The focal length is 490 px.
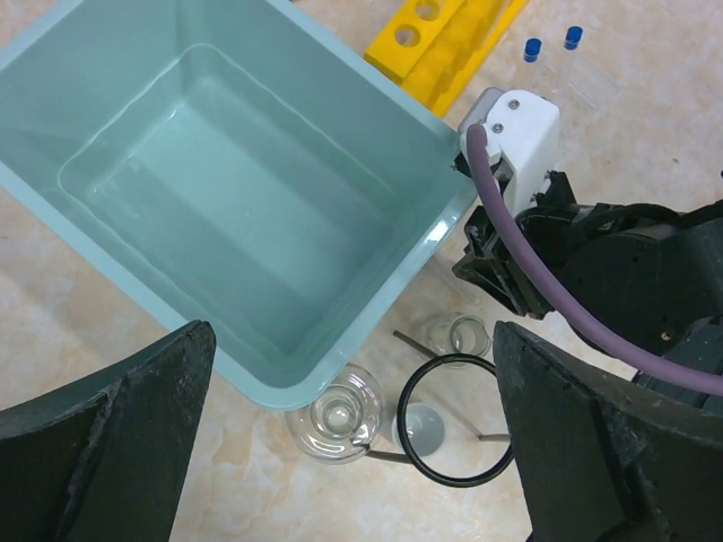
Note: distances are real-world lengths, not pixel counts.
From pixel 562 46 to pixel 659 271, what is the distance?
1.318 ft

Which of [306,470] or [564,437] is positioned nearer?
[564,437]

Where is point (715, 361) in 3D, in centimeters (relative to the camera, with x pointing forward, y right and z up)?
(46.4, 33.5, -8.6)

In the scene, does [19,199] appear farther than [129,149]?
No

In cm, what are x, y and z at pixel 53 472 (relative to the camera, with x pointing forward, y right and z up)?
(7.0, -4.5, -3.0)

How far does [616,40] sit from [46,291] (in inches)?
24.44

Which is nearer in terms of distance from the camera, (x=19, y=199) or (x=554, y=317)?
(x=19, y=199)

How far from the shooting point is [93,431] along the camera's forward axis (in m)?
0.080

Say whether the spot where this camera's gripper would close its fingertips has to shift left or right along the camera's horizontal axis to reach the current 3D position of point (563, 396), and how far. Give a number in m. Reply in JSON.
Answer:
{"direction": "right", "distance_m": 0.044}

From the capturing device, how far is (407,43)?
0.404 meters

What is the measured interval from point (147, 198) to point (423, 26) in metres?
0.279

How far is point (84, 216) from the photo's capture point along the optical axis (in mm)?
367

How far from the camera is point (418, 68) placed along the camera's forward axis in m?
0.446

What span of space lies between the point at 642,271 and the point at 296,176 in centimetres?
31.2

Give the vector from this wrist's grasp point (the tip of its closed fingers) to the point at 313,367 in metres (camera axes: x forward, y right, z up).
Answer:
(0.140, -0.025, -0.038)

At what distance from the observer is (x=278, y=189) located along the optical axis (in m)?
0.448

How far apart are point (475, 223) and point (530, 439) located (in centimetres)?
20.7

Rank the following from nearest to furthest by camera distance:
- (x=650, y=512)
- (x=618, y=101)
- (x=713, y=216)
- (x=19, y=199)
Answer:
(x=650, y=512)
(x=713, y=216)
(x=19, y=199)
(x=618, y=101)

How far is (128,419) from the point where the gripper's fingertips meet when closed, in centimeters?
7.1

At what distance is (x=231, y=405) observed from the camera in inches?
16.16

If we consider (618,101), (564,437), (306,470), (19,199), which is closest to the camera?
(564,437)

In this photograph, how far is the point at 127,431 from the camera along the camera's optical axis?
92mm

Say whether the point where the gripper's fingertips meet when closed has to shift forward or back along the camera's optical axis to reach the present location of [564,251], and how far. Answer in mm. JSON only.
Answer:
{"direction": "forward", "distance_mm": 143}

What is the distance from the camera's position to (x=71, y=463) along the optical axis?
0.244ft

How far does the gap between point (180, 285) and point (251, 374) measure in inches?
6.65

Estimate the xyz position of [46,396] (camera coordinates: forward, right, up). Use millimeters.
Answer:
(88, -58, -23)

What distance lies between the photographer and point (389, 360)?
1.423 feet
